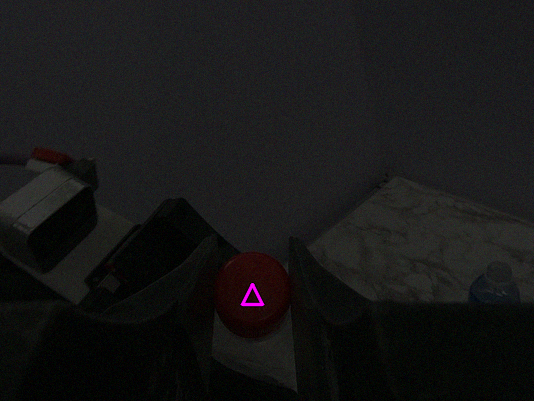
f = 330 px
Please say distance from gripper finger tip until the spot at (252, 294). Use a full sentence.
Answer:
The spot at (252, 294) is located 3.4 centimeters from the end effector's fingertips.
